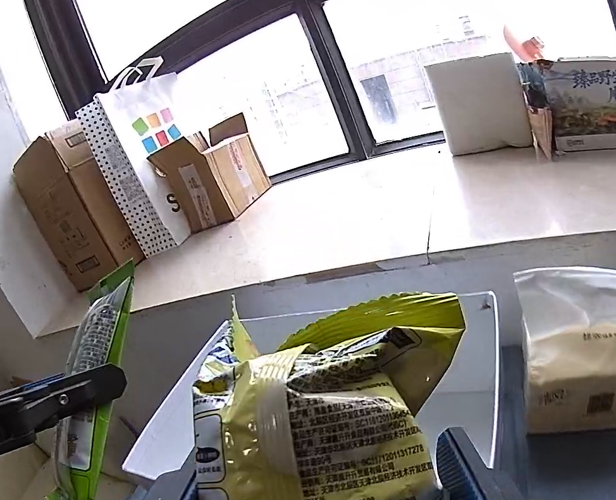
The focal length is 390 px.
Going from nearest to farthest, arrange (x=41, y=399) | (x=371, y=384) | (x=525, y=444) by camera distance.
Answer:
(x=371, y=384) → (x=41, y=399) → (x=525, y=444)

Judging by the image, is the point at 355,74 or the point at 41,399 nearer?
the point at 41,399

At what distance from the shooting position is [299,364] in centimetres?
9.2

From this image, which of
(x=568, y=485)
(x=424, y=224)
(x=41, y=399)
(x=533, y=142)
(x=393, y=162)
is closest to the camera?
(x=41, y=399)

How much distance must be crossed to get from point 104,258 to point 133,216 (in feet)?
0.386

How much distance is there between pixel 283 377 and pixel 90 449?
0.466ft

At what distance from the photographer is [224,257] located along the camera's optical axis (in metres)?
0.609

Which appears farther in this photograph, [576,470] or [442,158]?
[442,158]

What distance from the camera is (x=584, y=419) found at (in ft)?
0.790

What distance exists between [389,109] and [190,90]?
1.735ft

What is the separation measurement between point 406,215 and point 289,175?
0.550m

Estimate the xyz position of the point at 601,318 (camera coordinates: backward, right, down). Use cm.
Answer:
(-24.3, 23.3, 4.2)

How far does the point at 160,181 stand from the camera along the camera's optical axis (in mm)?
823

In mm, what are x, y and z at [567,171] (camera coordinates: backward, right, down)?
(-452, 355, -130)

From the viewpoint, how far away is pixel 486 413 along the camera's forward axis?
314 millimetres

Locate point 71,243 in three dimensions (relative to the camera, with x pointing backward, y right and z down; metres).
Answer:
(-0.824, -0.573, -0.046)

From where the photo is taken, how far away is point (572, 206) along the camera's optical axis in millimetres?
362

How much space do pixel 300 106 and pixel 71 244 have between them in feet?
2.126

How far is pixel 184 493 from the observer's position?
0.072 m

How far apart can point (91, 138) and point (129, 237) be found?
10.00 inches

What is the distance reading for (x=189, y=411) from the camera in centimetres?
34.6

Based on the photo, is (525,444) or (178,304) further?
(178,304)

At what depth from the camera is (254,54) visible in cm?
89.7
